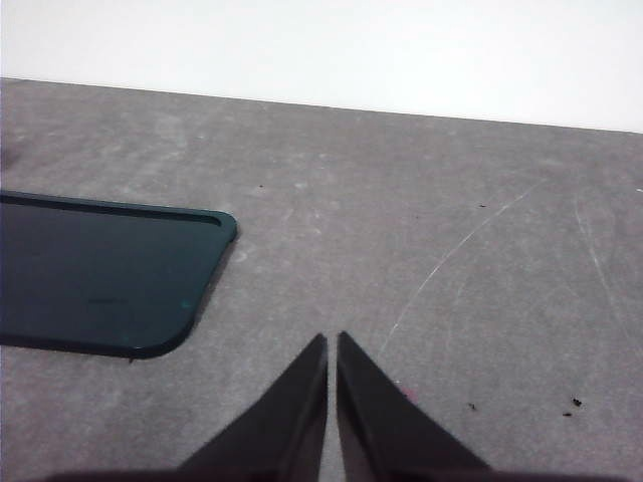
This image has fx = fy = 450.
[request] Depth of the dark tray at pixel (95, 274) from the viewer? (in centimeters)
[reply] 32.1 cm
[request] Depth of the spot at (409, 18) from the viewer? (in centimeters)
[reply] 62.1 cm
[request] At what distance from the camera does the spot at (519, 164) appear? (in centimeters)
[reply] 55.8 cm
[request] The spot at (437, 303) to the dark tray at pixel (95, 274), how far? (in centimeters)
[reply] 24.3 cm
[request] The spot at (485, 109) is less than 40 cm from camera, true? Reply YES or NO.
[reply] NO
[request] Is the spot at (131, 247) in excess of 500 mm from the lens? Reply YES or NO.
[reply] NO
